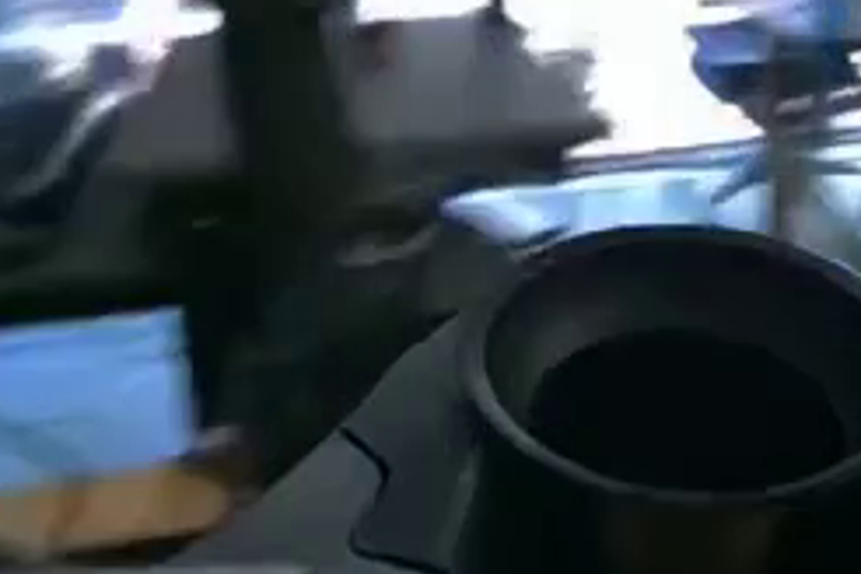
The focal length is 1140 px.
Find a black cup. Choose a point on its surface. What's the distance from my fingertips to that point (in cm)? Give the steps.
Where the fingertips would meet: at (676, 325), depth ≈ 10.9 cm
Black cup: at (694, 365), depth ≈ 9.8 cm
Forward = object depth - fingertip depth = 9.8 - 10.9 = -1.1 cm
Right of the fingertips ≈ 0.1 cm
Down from the fingertips ≈ 0.2 cm
Total distance = √(forward² + right² + down²) = √((-1.1)² + 0.1² + 0.2²) = 1.1 cm
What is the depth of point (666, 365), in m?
0.098
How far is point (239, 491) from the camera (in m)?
0.715
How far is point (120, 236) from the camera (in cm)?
100.7
